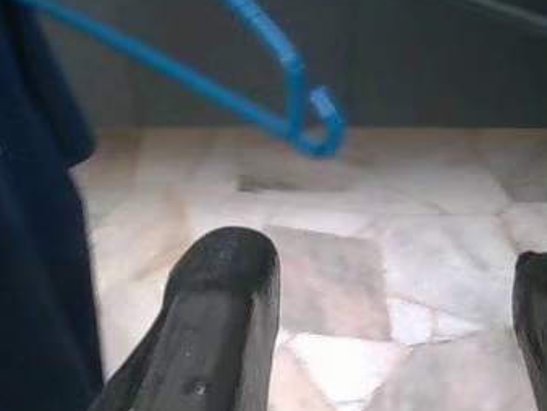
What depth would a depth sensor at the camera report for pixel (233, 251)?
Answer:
3.4 inches.
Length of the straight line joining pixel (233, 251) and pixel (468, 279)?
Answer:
42.6 inches.
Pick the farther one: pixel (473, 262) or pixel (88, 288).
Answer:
Pixel (473, 262).
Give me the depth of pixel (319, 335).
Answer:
40.3 inches.
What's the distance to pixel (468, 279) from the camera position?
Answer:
43.5 inches.
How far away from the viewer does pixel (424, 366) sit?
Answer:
38.1 inches.
